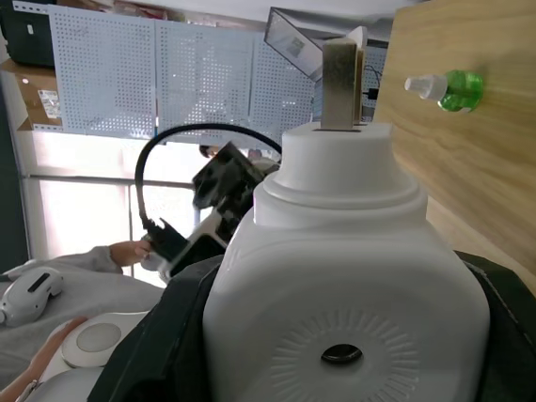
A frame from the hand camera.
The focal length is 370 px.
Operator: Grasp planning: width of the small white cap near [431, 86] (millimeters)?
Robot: 24 millimeters
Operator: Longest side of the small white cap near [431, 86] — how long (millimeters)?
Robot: 43 millimeters
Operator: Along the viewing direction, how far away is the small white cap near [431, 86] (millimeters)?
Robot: 391 millimeters
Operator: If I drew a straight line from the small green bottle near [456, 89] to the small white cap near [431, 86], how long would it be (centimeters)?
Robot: 2.9 centimeters
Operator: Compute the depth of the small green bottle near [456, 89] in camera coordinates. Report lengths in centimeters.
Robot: 39.4 centimeters
